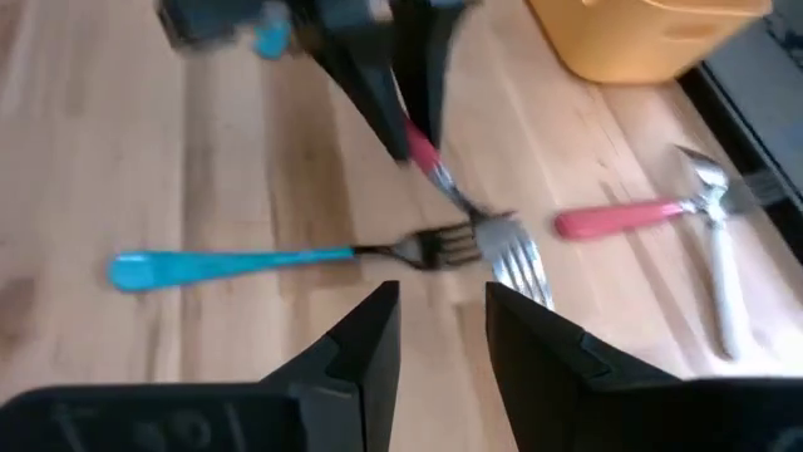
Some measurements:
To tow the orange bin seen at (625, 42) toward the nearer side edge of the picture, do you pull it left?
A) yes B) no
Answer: B)
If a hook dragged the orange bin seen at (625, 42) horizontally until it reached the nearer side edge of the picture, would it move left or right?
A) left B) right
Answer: B)
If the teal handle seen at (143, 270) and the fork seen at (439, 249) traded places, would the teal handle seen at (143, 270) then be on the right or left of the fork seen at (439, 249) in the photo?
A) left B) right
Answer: B)
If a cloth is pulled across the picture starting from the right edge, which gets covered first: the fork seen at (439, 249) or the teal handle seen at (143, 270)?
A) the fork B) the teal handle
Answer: A)
